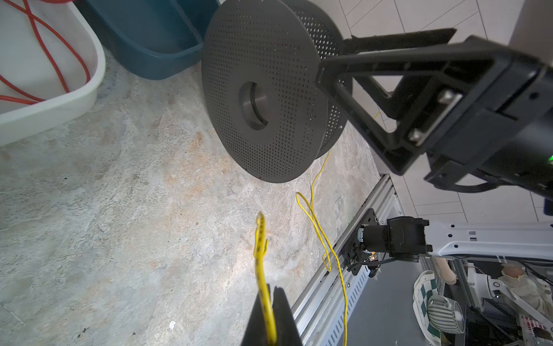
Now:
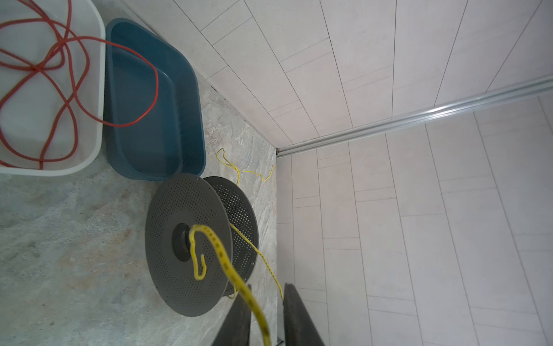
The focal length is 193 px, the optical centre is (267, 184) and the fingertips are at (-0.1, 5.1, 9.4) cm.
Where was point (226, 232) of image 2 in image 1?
[307, 50]
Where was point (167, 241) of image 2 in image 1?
[237, 114]
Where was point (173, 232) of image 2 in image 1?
[238, 102]
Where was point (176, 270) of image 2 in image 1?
[258, 142]
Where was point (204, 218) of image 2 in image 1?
[272, 53]
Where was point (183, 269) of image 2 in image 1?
[265, 137]
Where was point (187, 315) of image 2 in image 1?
[288, 181]
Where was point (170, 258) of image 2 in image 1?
[248, 132]
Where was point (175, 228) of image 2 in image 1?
[237, 96]
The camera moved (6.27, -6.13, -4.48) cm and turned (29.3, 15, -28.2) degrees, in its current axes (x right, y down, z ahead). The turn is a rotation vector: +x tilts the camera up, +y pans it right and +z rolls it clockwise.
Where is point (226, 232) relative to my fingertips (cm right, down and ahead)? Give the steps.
In image 1: (307, 50)
Lens distortion: small, but non-square pixels can throw off triangulation
Estimated depth: about 25.2 cm
Right of the camera: about -5.3 cm
Down from the camera: about 5.8 cm
Offset = (right, down, depth) - fingertips = (-5.3, 5.8, 25.2) - (-0.1, 5.1, 9.4) = (-5.2, 0.7, 15.8) cm
Would the fingertips close on that exact spot? no
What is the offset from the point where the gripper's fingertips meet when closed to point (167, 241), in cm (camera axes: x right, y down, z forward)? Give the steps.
In image 1: (237, 114)
Lens distortion: small, but non-square pixels can throw off triangulation
Estimated depth: about 29.9 cm
Right of the camera: about -15.3 cm
Down from the camera: about 8.2 cm
Offset = (right, down, depth) - fingertips = (-15.3, 8.2, 29.9) - (-0.1, 5.1, 9.4) = (-15.2, 3.1, 20.5) cm
Would the fingertips close on that exact spot? no
